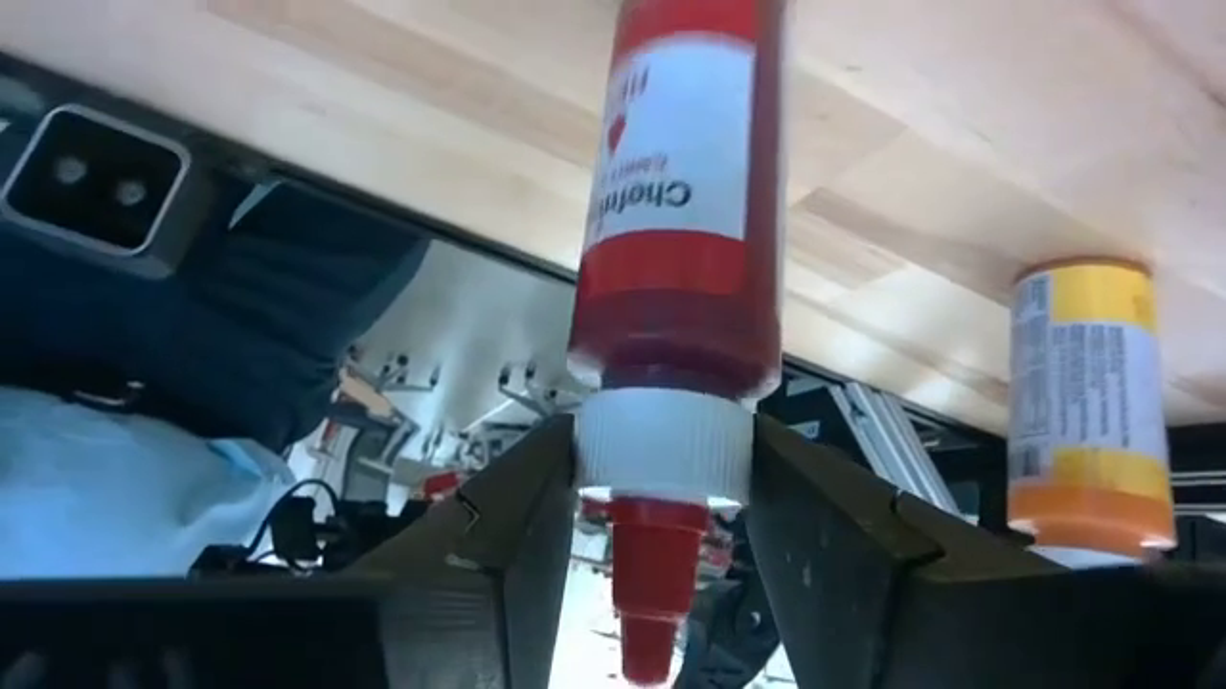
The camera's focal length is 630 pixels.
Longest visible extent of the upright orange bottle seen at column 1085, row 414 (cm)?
8.0 centimetres
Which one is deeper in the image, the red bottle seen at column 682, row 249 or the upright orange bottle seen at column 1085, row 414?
the upright orange bottle
